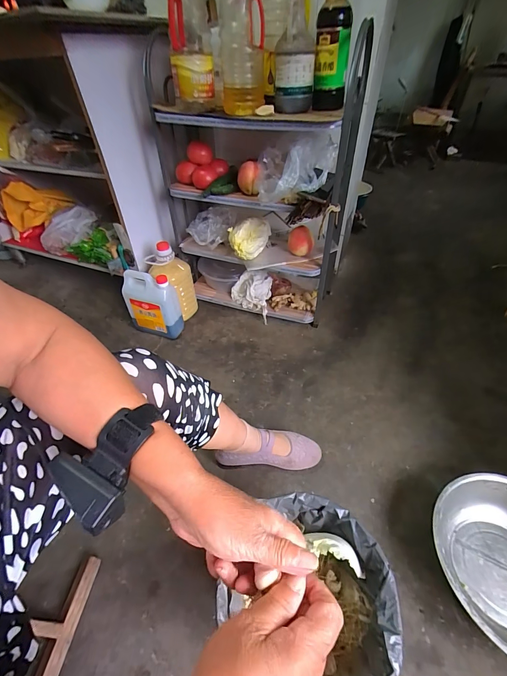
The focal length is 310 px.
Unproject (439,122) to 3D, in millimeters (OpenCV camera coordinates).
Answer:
(1070, -1237, 1752)

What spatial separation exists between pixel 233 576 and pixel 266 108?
847 mm

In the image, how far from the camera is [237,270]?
1041mm

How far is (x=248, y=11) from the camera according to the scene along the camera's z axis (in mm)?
642

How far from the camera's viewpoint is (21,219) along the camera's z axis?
1.20 meters

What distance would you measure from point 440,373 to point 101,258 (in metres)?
1.14

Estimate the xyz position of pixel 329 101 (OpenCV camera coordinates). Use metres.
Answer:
(0.181, -0.560, 0.723)

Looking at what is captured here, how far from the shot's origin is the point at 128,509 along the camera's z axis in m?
0.65

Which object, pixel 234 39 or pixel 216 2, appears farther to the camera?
pixel 216 2

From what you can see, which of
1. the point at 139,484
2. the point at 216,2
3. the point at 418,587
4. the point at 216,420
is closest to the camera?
the point at 139,484

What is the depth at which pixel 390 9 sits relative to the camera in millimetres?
766

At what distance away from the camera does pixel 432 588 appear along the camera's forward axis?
54.3 centimetres

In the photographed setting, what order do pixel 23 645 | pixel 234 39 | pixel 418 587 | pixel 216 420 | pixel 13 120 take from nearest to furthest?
pixel 23 645 < pixel 216 420 < pixel 418 587 < pixel 234 39 < pixel 13 120

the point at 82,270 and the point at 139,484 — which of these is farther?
the point at 82,270

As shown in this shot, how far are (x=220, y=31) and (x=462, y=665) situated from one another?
1311 mm

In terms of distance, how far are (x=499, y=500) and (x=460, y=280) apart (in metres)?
0.86

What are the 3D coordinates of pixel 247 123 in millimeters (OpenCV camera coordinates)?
(-13, -484, 693)

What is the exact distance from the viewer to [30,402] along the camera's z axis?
0.935 ft

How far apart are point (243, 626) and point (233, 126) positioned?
0.86 meters

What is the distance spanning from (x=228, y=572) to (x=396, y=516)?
521mm

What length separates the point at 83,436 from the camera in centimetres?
26.8

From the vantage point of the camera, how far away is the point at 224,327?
103.5 cm

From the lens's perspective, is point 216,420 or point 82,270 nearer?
point 216,420
